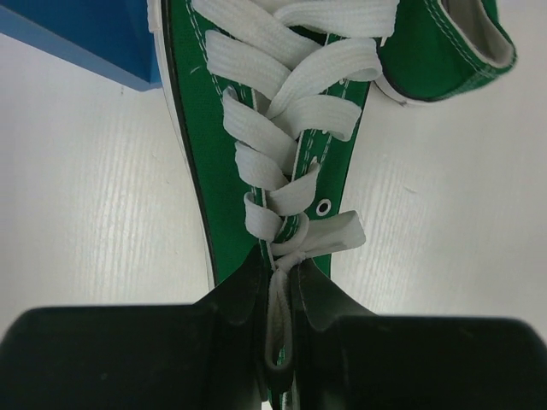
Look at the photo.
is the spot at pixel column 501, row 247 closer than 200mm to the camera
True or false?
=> false
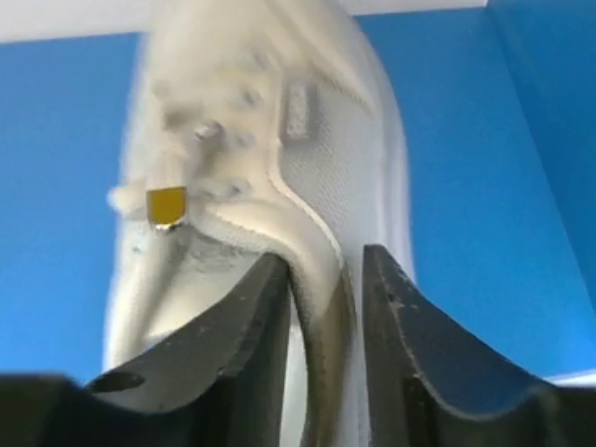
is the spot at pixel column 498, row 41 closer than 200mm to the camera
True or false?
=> false
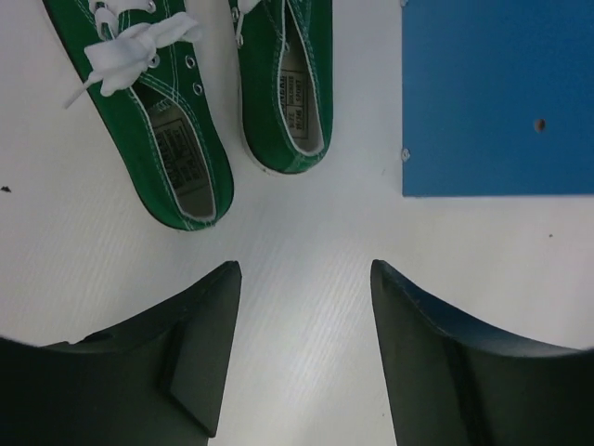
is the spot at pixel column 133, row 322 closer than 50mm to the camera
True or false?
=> false
